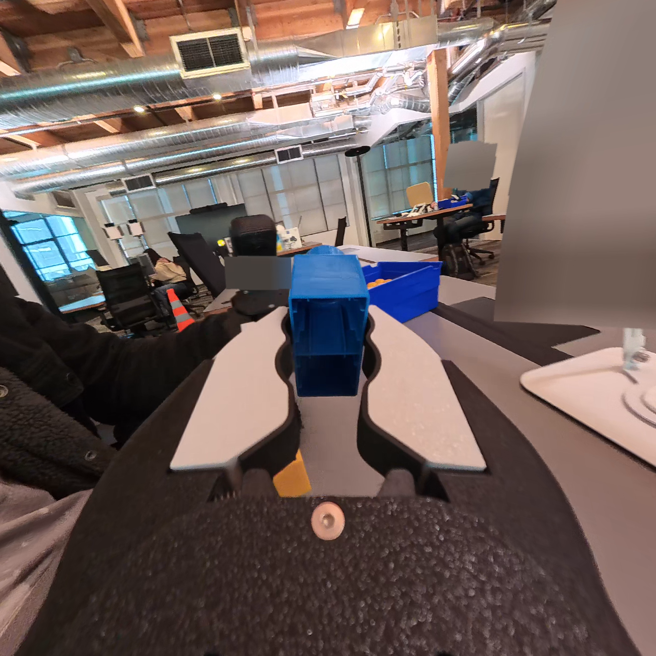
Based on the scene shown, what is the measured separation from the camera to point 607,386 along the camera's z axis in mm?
296

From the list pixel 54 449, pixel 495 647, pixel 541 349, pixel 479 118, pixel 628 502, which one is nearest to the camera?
pixel 495 647

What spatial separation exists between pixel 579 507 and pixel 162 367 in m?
0.47

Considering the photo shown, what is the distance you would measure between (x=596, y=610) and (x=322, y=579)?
4.3 cm

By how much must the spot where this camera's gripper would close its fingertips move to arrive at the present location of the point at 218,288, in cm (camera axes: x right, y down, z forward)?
(-44.6, -15.1, 97.5)

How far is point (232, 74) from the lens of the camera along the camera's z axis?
290.7 cm

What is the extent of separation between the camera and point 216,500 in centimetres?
5.8

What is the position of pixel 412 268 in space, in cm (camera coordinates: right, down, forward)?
(20.4, -14.5, 66.4)

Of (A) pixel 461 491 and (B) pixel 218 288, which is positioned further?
(B) pixel 218 288

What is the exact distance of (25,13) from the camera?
8.736 feet

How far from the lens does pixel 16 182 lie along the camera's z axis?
472.4 cm

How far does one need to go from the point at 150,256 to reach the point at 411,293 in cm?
422.7

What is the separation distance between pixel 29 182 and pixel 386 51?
6.12 m

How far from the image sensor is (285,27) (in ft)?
10.99

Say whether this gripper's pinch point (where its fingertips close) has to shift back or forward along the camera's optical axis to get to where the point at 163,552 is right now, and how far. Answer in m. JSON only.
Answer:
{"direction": "back", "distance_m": 0.098}

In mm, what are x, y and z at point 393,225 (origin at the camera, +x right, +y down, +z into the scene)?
(924, -1437, 3865)

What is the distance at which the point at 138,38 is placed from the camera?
3113mm

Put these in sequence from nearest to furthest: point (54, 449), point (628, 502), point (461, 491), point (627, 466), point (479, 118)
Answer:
1. point (461, 491)
2. point (628, 502)
3. point (627, 466)
4. point (54, 449)
5. point (479, 118)

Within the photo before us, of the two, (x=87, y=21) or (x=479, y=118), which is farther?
(x=479, y=118)

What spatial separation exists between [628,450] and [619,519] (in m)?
0.07

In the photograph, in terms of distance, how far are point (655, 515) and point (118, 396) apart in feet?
1.82

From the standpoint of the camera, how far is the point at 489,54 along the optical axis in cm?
342.0

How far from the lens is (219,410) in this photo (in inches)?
2.96

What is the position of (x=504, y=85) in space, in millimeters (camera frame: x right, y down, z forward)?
(2784, -3832, 4351)

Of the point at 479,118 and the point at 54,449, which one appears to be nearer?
the point at 54,449

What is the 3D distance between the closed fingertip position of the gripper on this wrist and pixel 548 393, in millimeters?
305

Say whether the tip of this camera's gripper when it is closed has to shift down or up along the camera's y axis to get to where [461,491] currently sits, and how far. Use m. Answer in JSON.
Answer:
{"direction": "down", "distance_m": 0.043}
